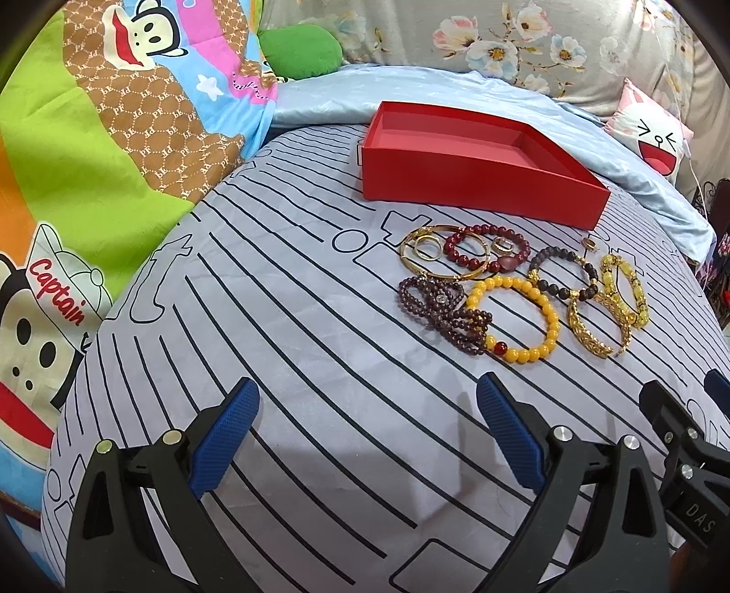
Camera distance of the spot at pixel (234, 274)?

It's roughly 17.7 centimetres from the lens.

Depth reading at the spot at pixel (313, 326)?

Roughly 15.1 centimetres from the viewpoint.

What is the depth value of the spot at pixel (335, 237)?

Around 20.1 centimetres.

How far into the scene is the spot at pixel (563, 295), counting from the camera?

It's roughly 15.2 centimetres from the lens.

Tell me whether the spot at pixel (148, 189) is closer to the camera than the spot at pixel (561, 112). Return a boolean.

true

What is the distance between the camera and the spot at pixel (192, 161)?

29.1 centimetres, roughly.

